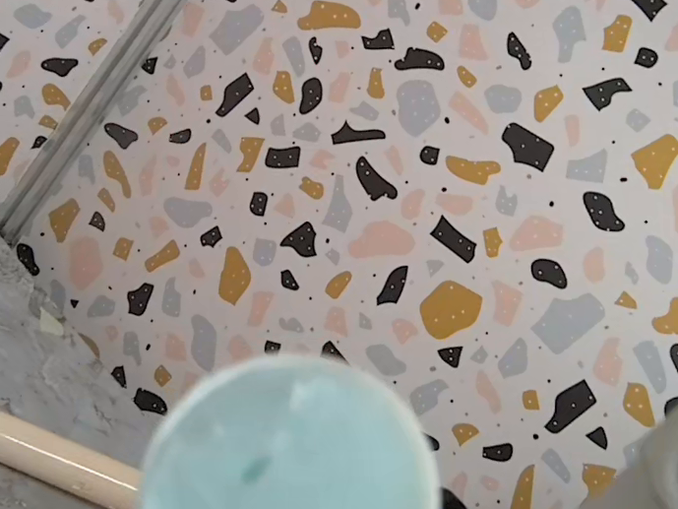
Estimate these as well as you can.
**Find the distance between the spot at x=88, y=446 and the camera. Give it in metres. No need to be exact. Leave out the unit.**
0.62

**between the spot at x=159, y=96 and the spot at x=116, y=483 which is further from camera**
spot at x=159, y=96

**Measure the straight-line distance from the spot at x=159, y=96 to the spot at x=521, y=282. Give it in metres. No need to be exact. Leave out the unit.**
0.48

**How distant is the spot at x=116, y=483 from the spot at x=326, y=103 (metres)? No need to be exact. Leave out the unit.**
0.44

